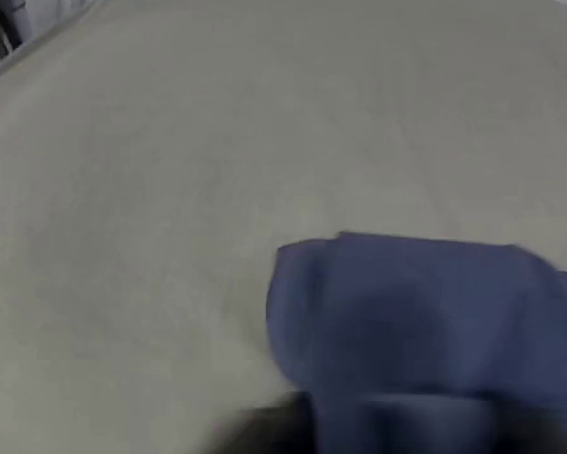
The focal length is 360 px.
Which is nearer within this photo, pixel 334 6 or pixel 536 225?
pixel 536 225

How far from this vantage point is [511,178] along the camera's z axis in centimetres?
16.8

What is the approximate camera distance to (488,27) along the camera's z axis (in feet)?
1.161

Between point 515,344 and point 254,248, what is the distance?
0.393 feet

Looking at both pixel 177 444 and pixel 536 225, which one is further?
pixel 536 225

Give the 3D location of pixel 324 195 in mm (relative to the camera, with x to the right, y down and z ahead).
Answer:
(19, -15, 177)

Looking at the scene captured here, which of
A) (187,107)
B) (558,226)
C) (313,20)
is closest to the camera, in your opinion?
(558,226)

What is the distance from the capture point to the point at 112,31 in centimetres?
47.1

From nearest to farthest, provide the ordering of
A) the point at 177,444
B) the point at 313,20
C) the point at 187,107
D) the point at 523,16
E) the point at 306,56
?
the point at 177,444
the point at 187,107
the point at 306,56
the point at 313,20
the point at 523,16

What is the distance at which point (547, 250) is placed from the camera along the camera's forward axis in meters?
0.135

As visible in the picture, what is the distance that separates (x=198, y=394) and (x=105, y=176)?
15.4 centimetres

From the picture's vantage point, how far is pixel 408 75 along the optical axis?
0.257m

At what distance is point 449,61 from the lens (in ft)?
0.900

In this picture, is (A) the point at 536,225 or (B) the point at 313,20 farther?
(B) the point at 313,20

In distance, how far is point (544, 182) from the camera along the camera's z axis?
163 millimetres

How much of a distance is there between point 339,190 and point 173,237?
84 millimetres

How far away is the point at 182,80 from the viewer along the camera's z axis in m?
0.293

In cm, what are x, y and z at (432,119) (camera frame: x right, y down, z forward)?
(9.2, -7.1, 21.2)

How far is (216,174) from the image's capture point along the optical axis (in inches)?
7.85

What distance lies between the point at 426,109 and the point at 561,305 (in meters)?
0.154

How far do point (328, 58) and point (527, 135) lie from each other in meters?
0.175

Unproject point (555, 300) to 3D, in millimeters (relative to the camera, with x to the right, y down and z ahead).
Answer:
(117, 33, 125)

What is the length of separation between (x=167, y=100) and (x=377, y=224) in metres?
0.201
